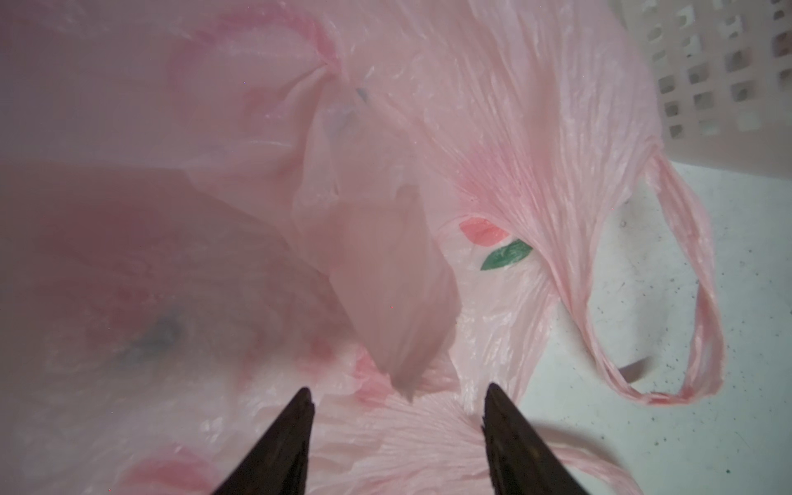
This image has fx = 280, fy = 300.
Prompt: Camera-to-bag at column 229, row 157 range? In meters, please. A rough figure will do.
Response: 0.11 metres.

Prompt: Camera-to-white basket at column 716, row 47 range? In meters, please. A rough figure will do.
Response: 0.10 metres.

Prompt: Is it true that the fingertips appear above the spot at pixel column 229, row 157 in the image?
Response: No.

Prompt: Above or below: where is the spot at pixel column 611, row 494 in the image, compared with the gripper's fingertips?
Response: Below.

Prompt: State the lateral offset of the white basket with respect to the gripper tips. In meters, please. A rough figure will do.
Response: 0.12 metres to the right.

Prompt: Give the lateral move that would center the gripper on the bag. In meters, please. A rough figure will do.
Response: 0.07 metres to the left.

